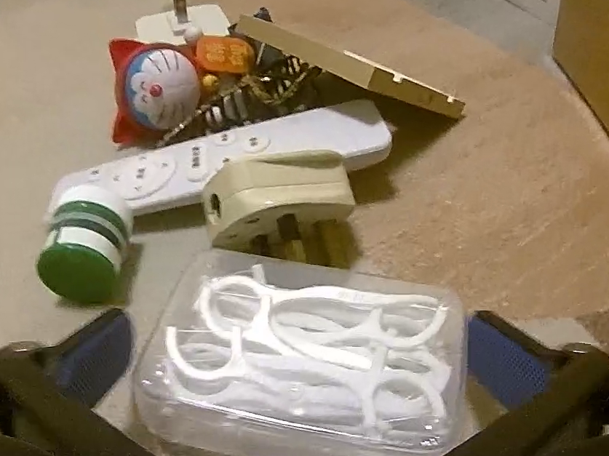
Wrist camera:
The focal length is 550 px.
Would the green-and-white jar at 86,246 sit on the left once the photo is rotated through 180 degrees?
No.
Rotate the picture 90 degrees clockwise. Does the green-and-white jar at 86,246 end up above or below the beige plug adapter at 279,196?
Above.
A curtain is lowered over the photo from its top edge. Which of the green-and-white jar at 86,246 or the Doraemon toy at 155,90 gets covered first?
The Doraemon toy.
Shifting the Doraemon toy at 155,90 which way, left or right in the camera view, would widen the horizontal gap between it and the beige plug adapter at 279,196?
Left.
